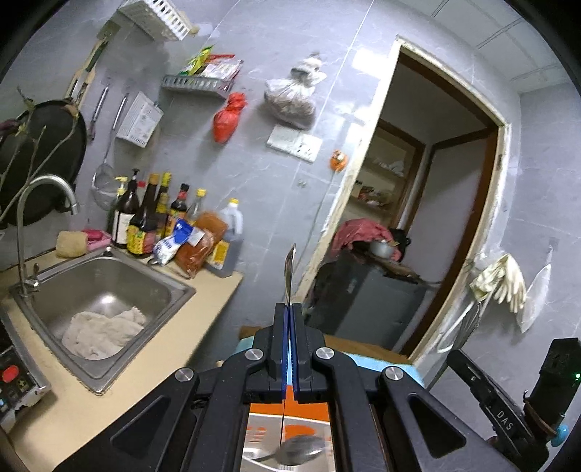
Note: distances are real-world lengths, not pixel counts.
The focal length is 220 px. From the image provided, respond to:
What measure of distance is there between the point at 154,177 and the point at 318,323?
1.495 m

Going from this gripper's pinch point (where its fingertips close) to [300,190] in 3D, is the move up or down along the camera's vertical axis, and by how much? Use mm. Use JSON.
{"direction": "up", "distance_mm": 249}

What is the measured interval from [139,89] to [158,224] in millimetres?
487

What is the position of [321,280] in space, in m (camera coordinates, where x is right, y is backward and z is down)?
(0.290, -1.847, 0.227)

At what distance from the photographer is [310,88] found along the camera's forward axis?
1.918 ft

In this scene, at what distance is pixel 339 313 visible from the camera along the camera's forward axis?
134.0cm

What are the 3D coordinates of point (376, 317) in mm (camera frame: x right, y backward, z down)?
(549, -1256, 396)

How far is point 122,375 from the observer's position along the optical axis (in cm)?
24.7

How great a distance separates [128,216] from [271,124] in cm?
56.4

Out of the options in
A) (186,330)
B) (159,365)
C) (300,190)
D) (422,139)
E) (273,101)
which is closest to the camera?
(159,365)

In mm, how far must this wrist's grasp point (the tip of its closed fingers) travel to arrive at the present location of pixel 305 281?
705

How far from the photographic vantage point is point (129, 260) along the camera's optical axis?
1.852 feet

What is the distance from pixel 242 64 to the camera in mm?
617

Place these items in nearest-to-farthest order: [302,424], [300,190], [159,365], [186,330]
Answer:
[302,424] → [159,365] → [186,330] → [300,190]

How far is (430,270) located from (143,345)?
159.2 centimetres

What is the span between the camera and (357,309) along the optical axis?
123.5cm

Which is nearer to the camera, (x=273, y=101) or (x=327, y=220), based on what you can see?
(x=273, y=101)

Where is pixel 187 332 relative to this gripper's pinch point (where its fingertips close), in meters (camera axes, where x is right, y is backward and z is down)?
(-0.214, -0.296, 0.137)

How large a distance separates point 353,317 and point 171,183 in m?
1.169

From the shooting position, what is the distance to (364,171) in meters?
1.988

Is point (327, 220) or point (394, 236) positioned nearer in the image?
point (327, 220)

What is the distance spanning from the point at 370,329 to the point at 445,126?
1826 mm

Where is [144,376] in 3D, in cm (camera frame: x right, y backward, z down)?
(-23.7, -27.3, 20.5)

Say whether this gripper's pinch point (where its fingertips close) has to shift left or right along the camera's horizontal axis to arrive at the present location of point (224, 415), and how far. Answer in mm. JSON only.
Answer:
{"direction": "left", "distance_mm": 17}

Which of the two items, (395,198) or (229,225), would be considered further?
(395,198)

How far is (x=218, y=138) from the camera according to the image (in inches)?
25.40

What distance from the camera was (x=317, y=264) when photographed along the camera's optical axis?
2.675ft
